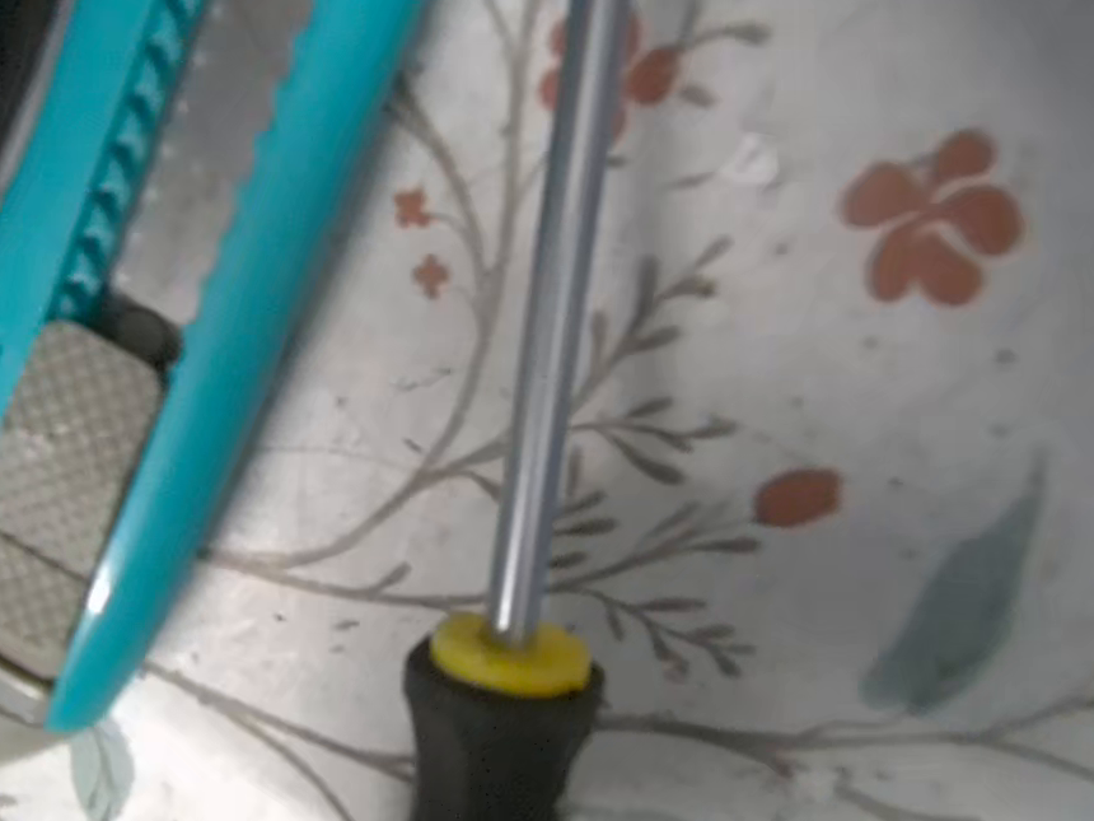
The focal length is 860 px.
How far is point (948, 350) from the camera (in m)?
0.090
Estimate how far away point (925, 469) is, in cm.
9.4
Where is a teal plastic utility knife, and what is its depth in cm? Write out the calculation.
Location: (88, 377)
Endpoints: (29, 144), (318, 266)
Size in pixels = sqrt((318 - 29)^2 + (266 - 144)^2) = 314 px
True size ≈ 2.9 cm
Depth = focal length * true size / size in pixels = 860 * 2.9 / 314 = 7.9 cm
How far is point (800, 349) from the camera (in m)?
0.091
